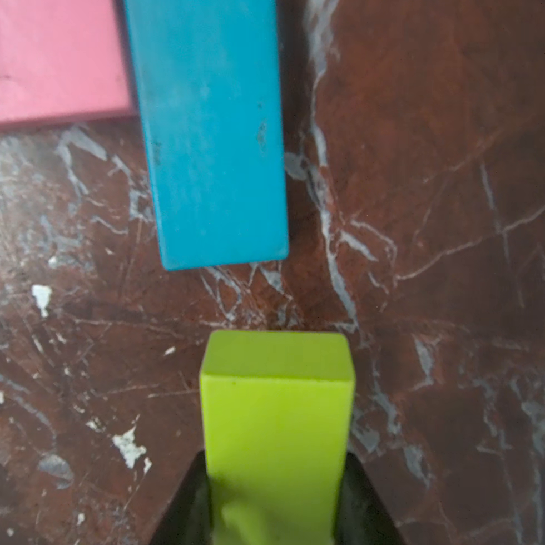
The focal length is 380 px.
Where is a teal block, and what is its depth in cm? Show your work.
Position in the image: (207, 103)
Opposite edges: (139, 112), (281, 99)
Apparent span = √((281 − 139)² + (112 − 99)²) = 143 px
Actual span ≈ 3.0 cm
Depth = focal length × actual span / apparent span = 380 × 3.0 / 143 = 8.0 cm
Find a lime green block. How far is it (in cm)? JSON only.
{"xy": [274, 436], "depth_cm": 7.7}
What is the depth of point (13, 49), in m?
0.073
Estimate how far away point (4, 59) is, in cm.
7.3
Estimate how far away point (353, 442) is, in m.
0.121
